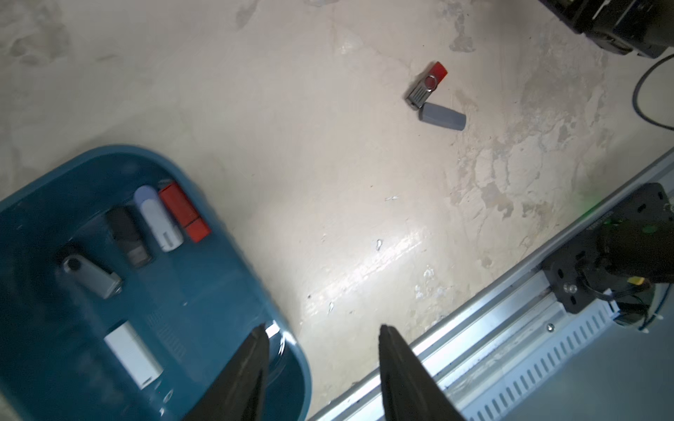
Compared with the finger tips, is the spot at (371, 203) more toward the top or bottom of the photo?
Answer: top
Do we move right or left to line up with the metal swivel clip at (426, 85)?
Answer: right
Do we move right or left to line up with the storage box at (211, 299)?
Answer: left
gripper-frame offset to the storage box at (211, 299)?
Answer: left 0.111 m / down 0.090 m / forward 0.102 m
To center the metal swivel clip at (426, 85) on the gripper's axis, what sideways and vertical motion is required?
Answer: right 0.108 m / up 0.081 m
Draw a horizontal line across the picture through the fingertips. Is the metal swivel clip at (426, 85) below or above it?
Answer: above
